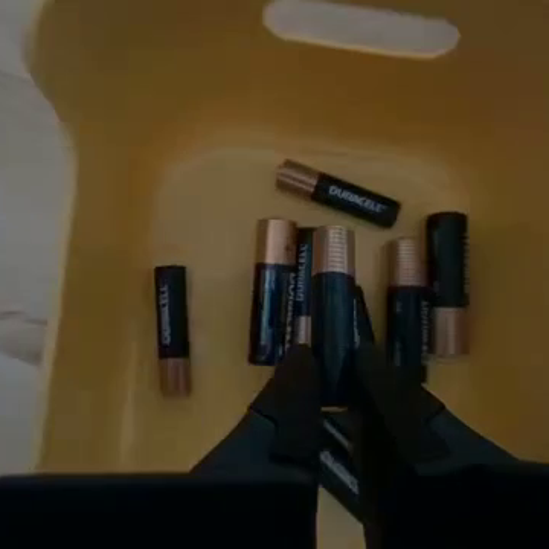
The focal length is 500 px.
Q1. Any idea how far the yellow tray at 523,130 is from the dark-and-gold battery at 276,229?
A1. roughly 8.0 cm

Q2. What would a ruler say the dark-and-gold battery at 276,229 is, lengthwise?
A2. roughly 4.9 cm

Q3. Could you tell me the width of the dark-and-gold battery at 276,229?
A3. roughly 1.3 cm

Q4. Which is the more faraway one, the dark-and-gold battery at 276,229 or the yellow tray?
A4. the dark-and-gold battery

